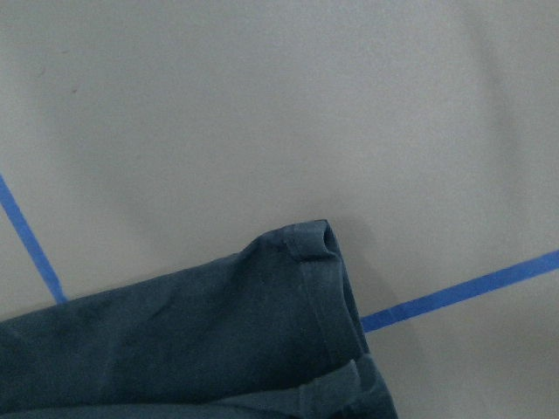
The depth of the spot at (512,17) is 18.9 cm.
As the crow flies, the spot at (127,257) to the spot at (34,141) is 8.5 cm.
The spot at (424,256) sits 21.6 cm from the camera.
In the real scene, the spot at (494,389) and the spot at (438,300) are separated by 6.2 cm, point to point.
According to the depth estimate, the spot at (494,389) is 22.5 cm from the camera.
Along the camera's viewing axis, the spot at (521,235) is 20.7 cm out.
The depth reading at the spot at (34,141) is 23.3 cm.
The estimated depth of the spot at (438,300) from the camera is 21.9 cm.
